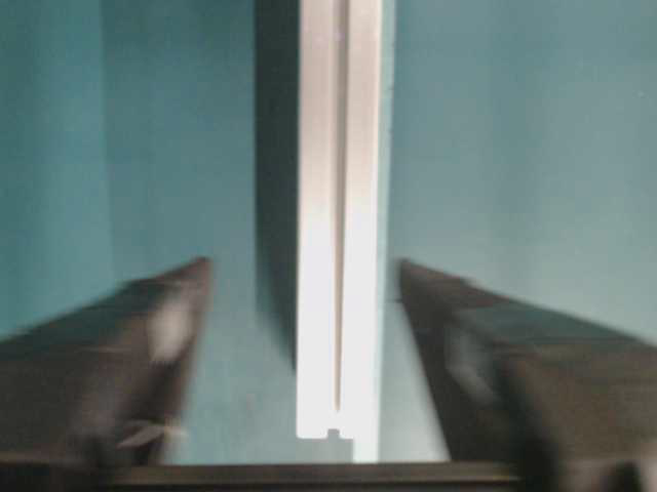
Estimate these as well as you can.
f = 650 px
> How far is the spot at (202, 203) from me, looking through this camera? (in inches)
11
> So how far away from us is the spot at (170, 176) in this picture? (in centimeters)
28
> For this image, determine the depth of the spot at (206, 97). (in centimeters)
28
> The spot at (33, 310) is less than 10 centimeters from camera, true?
No.
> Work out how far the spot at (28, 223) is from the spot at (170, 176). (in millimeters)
65
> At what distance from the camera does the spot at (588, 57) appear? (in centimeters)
29
